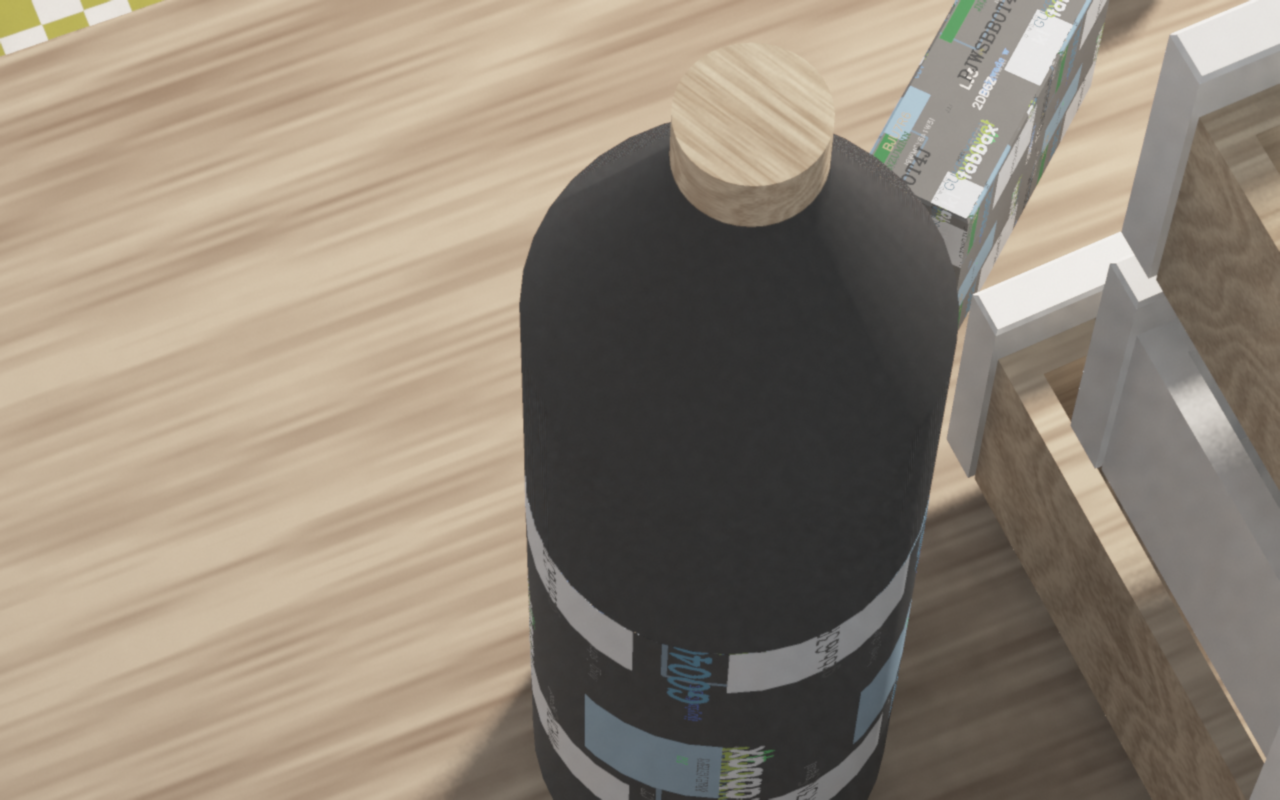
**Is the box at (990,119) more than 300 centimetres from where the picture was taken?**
No

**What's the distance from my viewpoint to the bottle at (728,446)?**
The camera sees the bottle at (728,446) at a depth of 82.4 centimetres.

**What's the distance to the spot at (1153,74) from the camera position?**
From the viewpoint of this photo, the spot at (1153,74) is 114.3 centimetres away.

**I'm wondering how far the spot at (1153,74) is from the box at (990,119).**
distance from the box at (990,119) to the spot at (1153,74) is roughly 10.6 centimetres

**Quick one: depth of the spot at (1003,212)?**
The distance between the lens and the spot at (1003,212) is 108.9 centimetres.

